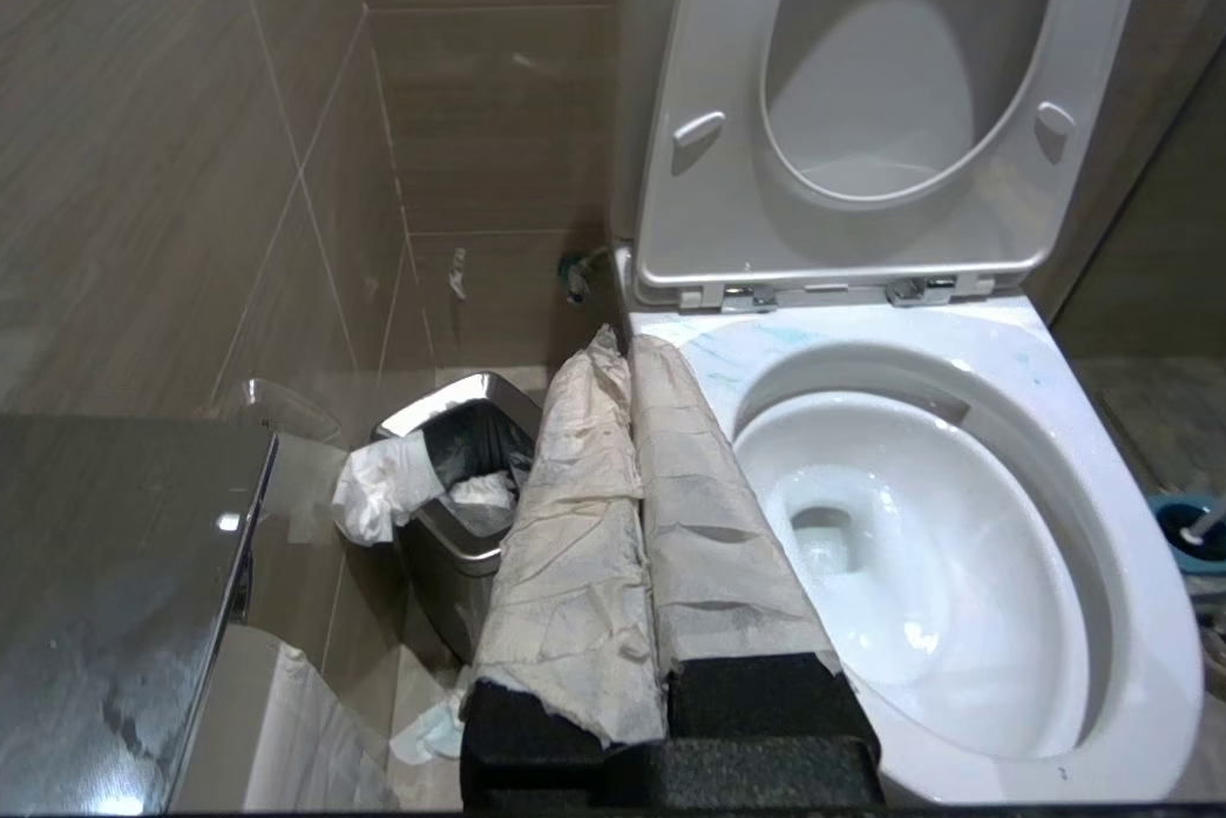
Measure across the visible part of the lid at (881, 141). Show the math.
Actual span ≈ 37.6 cm
Endpoints: (650, 141), (1086, 141)
Apparent span = 1086 - 650 = 436 px
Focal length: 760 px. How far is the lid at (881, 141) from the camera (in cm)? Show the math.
Distance from the camera = focal length * actual span / apparent span = 760 * 37.6 / 436 = 65.5 cm
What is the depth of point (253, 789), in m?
0.29
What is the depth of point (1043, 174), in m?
0.66
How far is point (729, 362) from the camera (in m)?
0.70
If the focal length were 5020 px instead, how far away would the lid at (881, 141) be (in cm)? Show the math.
Distance from the camera = focal length * actual span / apparent span = 5020 * 37.6 / 436 = 432.9 cm
